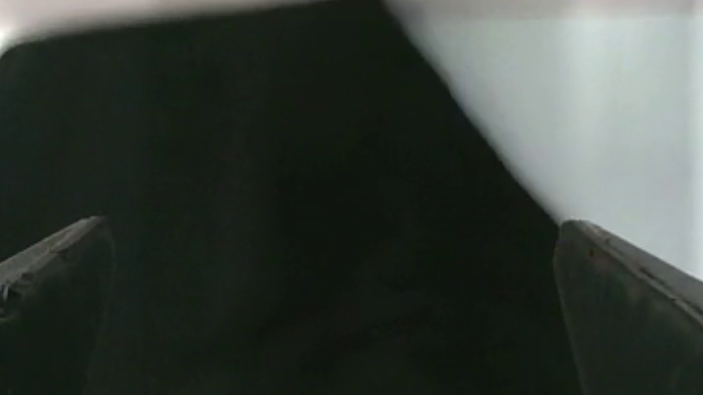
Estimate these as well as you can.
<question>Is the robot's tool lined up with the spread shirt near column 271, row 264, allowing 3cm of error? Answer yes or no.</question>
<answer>No</answer>
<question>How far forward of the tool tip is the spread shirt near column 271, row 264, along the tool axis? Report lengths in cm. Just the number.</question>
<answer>2.6</answer>
